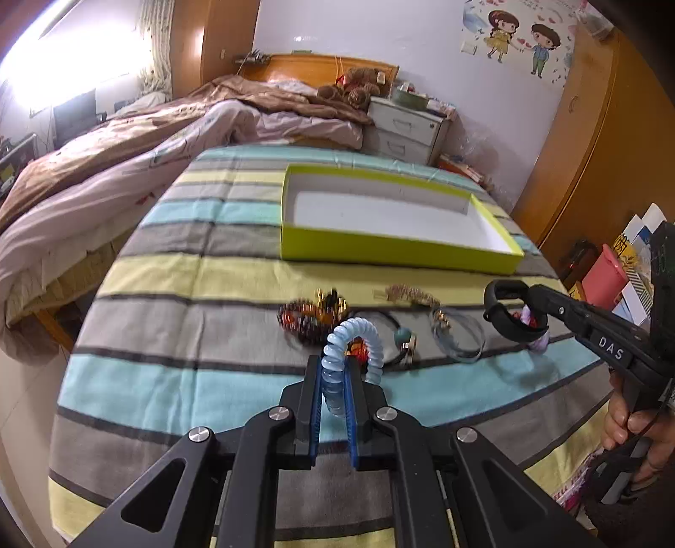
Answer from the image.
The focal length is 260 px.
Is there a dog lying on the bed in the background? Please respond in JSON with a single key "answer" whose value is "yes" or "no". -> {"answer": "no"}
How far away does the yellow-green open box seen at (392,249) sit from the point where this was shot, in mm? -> 227 mm
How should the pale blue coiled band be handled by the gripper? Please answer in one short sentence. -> It should be gripped gently, as a tight squeeze could deform its coils.
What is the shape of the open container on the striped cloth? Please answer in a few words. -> Rectangular and shallow
